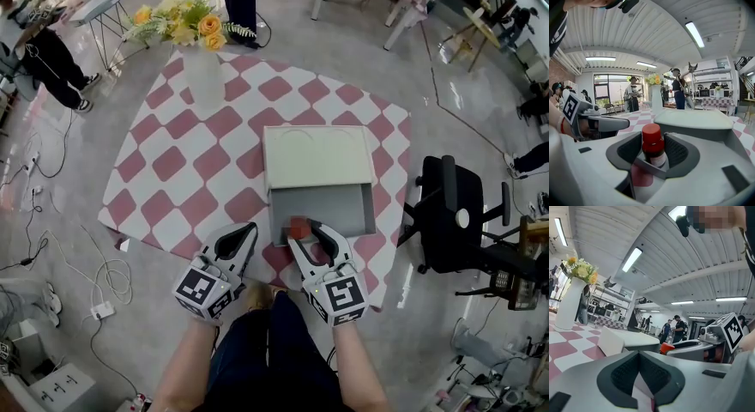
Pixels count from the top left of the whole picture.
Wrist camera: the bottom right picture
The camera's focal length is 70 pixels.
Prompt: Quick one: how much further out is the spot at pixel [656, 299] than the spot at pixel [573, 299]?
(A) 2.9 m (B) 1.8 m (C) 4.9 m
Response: (C) 4.9 m

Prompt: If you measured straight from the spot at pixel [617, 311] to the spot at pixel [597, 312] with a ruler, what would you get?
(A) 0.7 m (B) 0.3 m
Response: (A) 0.7 m

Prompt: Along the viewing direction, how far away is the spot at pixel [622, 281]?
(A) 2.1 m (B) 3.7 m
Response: (B) 3.7 m

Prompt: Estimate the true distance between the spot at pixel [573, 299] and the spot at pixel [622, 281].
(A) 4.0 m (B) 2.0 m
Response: (A) 4.0 m

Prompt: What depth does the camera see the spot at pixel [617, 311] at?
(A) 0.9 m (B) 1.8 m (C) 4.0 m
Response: (B) 1.8 m

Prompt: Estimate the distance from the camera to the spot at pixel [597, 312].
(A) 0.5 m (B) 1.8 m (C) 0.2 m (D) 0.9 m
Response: (B) 1.8 m

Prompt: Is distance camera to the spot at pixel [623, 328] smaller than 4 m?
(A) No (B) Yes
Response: (B) Yes

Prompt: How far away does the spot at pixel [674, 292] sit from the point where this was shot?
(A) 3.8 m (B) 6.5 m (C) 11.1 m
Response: (A) 3.8 m

